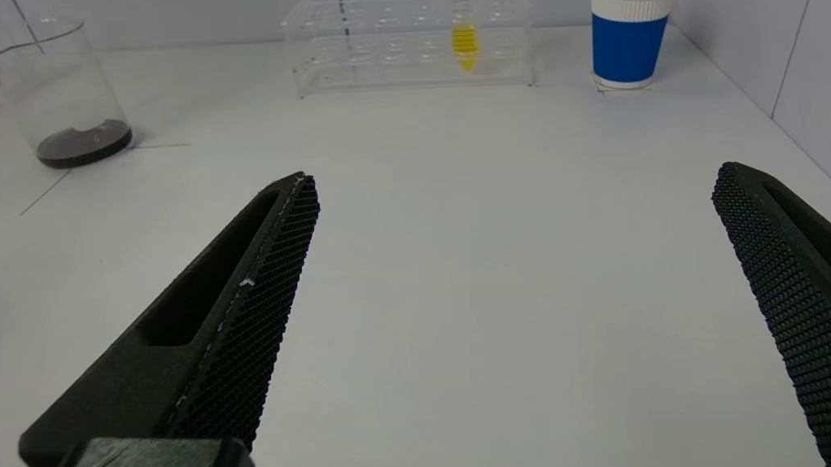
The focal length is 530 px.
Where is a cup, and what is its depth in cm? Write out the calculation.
Pixel: (628, 15)
Edges: (592, 31), (663, 31)
Size in the image = 663 - 592 = 71 px
Real size ≈ 6.3 cm
Distance from the camera = focal length * real size / size in the image = 530 * 6.3 / 71 = 47.0 cm
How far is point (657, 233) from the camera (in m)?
0.341
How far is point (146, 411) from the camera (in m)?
0.067
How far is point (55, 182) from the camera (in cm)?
42.4
